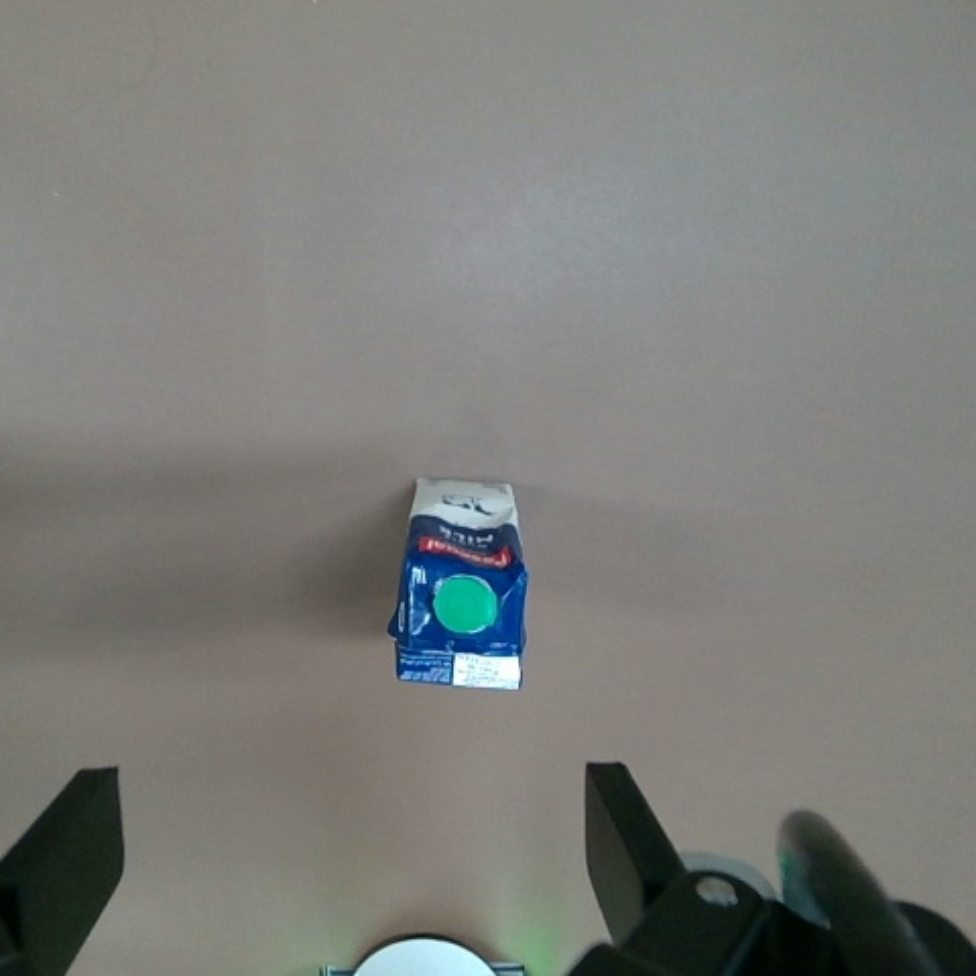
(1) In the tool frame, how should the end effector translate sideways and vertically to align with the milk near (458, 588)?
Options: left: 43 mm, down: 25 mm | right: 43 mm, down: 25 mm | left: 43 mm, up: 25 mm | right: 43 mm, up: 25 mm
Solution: right: 43 mm, down: 25 mm
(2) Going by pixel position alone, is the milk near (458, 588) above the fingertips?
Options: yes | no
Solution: yes
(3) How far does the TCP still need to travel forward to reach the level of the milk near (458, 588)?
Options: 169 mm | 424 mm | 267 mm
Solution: 267 mm
